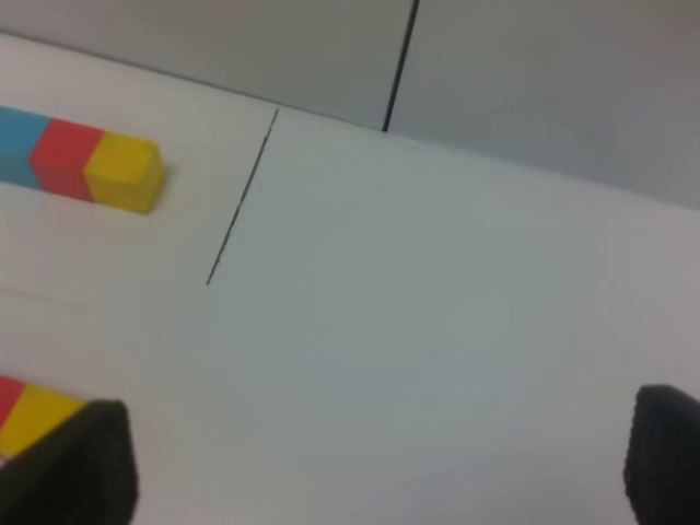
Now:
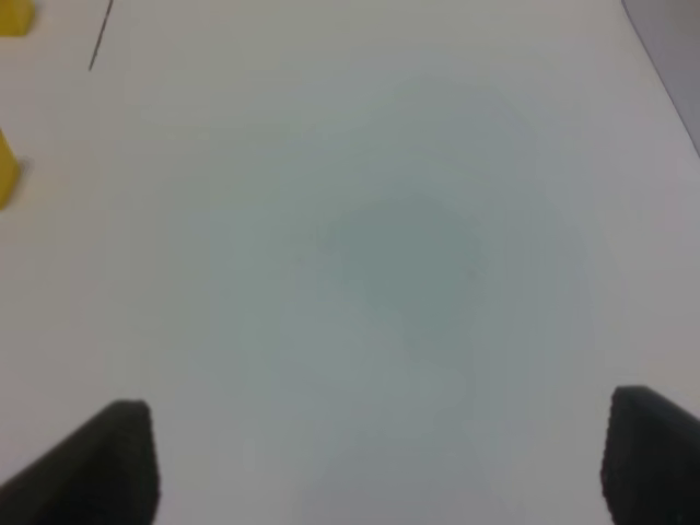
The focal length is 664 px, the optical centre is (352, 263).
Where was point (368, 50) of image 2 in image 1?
[526, 314]
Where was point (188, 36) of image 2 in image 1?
[325, 247]
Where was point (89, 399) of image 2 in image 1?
out of view
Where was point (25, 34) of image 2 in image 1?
[149, 206]
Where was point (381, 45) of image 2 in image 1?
[543, 309]
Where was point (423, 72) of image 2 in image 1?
[587, 367]
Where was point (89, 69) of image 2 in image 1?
[208, 277]
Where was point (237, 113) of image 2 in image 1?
[358, 385]
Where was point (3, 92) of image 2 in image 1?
[109, 294]
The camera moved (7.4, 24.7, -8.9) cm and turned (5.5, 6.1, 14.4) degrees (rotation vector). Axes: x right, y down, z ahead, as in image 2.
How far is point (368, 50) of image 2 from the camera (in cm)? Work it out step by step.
Same point in image 1: (526, 314)
Lens distortion: small
Without the rotation = (526, 314) rotated by (-5.5, -6.1, -14.4) degrees = (469, 341)
Parallax in y = 341 − 50 = 291 px
Pixels from centre = 341 − 263 = 78 px
Depth = (focal length × move down − pixels from centre × move ahead) ÷ parallax = (664 × 24.7 − 78 × (-8.9)) ÷ 291 = (16400.8 − (-694.2)) ÷ 291 = 17095 ÷ 291 = 58.7 cm
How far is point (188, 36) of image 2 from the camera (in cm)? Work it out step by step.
Same point in image 1: (325, 247)
Lens distortion: small
Without the rotation = (325, 247) rotated by (-5.5, -6.1, -14.4) degrees = (259, 327)
Parallax in y = 327 − 36 = 291 px
Pixels from centre = 327 − 263 = 64 px
Depth = (focal length × move down − pixels from centre × move ahead) ÷ parallax = (664 × 24.7 − 64 × (-8.9)) ÷ 291 = (16400.8 − (-569.6)) ÷ 291 = 16970.4 ÷ 291 = 58.3 cm
